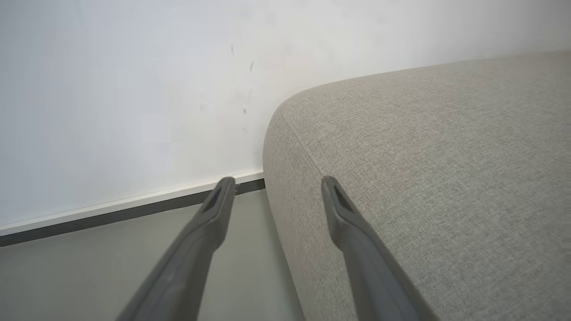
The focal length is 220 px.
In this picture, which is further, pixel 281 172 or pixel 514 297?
pixel 281 172

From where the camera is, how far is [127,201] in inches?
21.75

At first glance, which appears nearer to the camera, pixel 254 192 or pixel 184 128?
pixel 184 128

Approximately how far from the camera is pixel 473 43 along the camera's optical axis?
53.4 cm

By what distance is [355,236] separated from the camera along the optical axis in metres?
0.074

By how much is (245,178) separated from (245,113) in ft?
0.598

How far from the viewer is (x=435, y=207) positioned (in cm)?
15.3

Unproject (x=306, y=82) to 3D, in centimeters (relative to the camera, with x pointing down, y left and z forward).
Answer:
(-22.2, -4.7, 49.6)

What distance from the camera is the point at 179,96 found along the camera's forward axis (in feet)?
1.460

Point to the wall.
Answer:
[111,89]

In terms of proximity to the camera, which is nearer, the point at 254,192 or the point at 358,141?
the point at 358,141

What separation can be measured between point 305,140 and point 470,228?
0.575 feet

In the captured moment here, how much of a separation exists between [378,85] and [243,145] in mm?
349

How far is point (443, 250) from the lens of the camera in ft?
0.441

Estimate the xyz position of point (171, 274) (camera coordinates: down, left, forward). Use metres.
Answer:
(0.028, 0.034, 0.063)

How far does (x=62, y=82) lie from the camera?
14.78 inches

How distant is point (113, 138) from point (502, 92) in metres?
0.681

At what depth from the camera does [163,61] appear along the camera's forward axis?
40.2 centimetres
